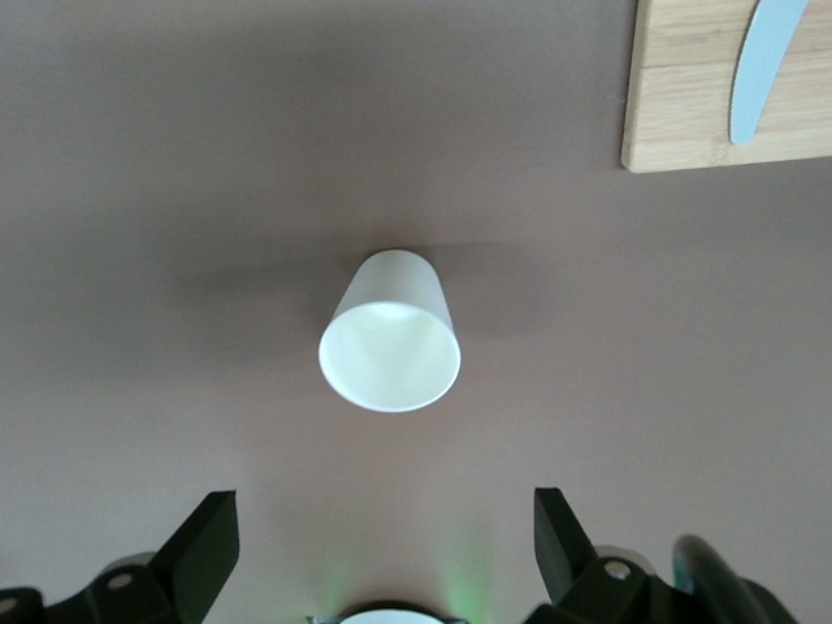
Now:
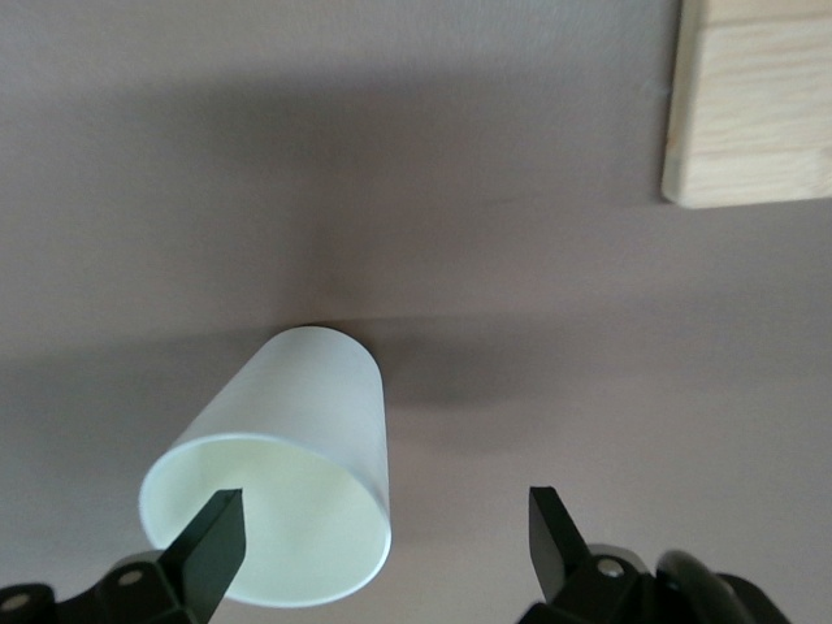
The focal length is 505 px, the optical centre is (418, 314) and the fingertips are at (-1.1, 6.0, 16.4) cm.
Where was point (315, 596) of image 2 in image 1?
[411, 405]
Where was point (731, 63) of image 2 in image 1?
[658, 88]
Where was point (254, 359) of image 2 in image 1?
[361, 270]
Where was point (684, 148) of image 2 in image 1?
[632, 137]
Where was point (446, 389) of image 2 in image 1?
[482, 294]
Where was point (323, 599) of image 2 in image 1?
[416, 406]
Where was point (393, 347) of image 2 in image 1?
[447, 264]
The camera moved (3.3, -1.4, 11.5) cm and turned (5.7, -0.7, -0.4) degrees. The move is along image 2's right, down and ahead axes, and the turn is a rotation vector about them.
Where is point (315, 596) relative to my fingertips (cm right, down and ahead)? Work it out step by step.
Match in image 1: (411, 405)
Lens distortion: small
Corrected for the turn = (411, 405) rotated by (-5.7, 0.7, 0.4) degrees = (416, 458)
Disparity in y = 458 - 596 = -138 px
Pixels from centre = 458 - 314 = 144 px
Depth = (focal length * move down - pixels from centre * move ahead) / disparity = (505 * (-1.4) - 144 * 11.5) / (-138) = (-707 - 1656) / (-138) = -2363 / (-138) = 17.1 cm
Right of the camera = (x - centre x) * depth / focal length = (315 - 418) * 17.1 / 505 = -3.5 cm
Down from the camera = (y - centre y) * depth / focal length = (596 - 314) * 17.1 / 505 = 9.5 cm
Offset = (right, down, depth) - fingertips = (-3.5, 9.5, 17.1) - (-1.1, 6.0, 16.4) = (-2.4, 3.5, 0.7) cm
Between the fingers? no
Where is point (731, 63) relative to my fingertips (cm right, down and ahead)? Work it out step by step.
Match in image 1: (658, 88)
Lens distortion: small
Corrected for the turn = (658, 88) rotated by (-5.7, 0.7, 0.4) degrees = (658, 146)
Disparity in y = 146 - 63 = 83 px
Pixels from centre = 146 - 314 = -168 px
Depth = (focal length * move down - pixels from centre * move ahead) / disparity = (505 * (-1.4) - (-168) * 11.5) / 83 = (-707 - (-1932)) / 83 = 1225 / 83 = 14.8 cm
Right of the camera = (x - centre x) * depth / focal length = (731 - 418) * 14.8 / 505 = 9.2 cm
Down from the camera = (y - centre y) * depth / focal length = (63 - 314) * 14.8 / 505 = -7.4 cm
Offset = (right, down, depth) - fingertips = (9.2, -7.4, 14.8) - (-1.1, 6.0, 16.4) = (10.3, -13.4, -1.6) cm
Between the fingers? no
